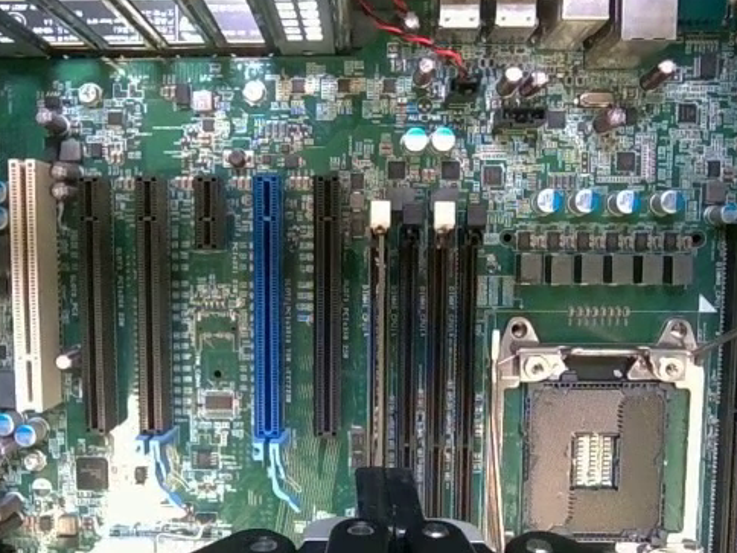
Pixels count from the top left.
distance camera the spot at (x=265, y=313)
around 0.206 metres
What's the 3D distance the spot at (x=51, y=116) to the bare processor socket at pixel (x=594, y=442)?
around 0.219 metres
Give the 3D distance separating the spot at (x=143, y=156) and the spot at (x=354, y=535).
around 0.158 metres
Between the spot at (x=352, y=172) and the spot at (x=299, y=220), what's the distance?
around 0.025 metres
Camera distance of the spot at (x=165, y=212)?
around 0.208 metres
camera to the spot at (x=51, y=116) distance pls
around 0.198 metres
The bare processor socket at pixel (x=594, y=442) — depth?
around 0.213 metres
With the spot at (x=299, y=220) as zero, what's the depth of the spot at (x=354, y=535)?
around -0.107 metres
